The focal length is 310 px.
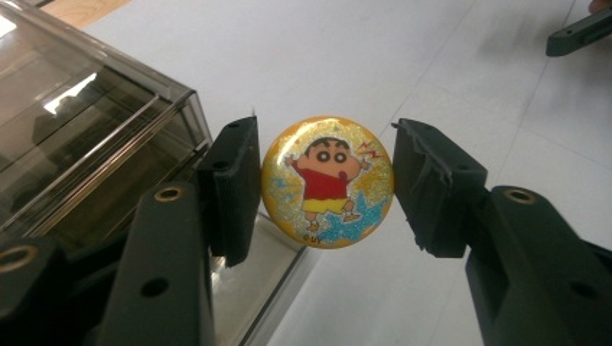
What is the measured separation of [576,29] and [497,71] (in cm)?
7.3

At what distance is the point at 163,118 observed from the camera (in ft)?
0.409

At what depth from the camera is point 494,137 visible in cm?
25.7

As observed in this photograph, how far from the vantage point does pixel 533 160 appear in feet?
0.811

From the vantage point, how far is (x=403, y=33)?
32.1 cm

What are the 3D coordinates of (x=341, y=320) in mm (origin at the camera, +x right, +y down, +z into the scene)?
(21, 86, 183)

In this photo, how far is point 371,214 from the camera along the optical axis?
0.091 meters

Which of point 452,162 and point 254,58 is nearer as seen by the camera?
point 452,162

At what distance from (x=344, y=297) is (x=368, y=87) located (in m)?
0.180

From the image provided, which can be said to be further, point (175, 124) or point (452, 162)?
point (175, 124)

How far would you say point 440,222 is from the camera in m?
0.076

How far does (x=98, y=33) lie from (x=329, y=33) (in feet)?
0.737

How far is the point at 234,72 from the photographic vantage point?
281mm

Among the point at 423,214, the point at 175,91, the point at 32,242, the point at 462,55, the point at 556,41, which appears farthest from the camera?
the point at 462,55

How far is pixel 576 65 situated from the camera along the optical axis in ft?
1.011

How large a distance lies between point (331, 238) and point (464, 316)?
0.485ft

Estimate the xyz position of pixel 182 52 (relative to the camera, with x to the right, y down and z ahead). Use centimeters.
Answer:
(-11.5, -11.3, 29.1)
